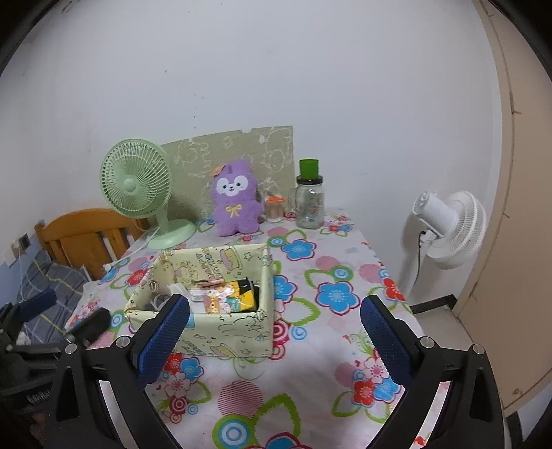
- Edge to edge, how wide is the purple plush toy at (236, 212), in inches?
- 4.9 in
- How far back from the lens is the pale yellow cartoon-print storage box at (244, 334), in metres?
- 0.229 m
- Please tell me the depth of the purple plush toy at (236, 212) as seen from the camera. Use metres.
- 0.564 m
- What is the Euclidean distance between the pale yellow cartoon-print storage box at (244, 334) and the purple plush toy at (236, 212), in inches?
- 15.2 in
